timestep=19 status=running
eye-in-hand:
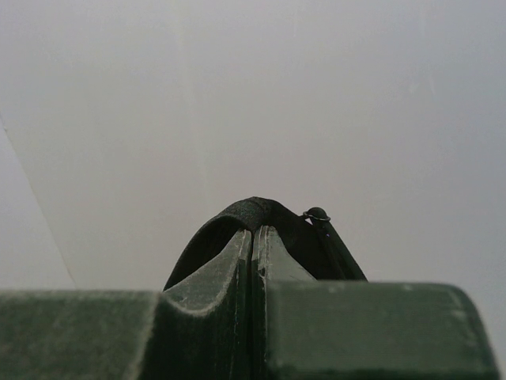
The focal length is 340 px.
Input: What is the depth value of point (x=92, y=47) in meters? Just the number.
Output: 0.472
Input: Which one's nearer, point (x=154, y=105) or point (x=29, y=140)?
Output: point (x=154, y=105)
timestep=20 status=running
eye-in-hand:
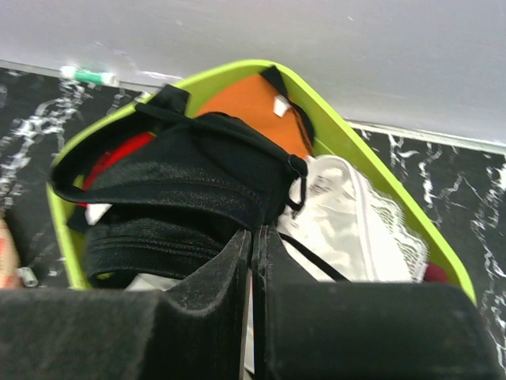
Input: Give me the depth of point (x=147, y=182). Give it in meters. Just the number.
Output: 0.223
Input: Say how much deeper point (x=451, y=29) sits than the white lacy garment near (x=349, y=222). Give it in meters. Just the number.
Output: 0.089
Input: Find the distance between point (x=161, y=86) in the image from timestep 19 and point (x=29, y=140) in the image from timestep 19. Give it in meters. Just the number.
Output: 0.316
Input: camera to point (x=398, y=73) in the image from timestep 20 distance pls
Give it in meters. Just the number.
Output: 0.373
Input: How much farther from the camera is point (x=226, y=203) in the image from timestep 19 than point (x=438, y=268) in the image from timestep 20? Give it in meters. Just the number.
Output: 0.216
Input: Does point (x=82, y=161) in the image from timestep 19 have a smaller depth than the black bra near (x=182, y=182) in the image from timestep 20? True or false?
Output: False.
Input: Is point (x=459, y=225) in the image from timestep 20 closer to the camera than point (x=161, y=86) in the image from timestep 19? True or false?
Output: True.
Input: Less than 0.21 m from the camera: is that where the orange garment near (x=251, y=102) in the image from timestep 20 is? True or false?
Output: False.
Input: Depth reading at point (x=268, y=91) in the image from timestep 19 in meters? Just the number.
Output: 0.388
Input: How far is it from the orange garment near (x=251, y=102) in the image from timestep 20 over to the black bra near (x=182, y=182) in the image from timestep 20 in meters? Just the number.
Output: 0.193
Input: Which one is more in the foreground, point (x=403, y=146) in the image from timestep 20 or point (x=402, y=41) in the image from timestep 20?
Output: point (x=402, y=41) in the image from timestep 20
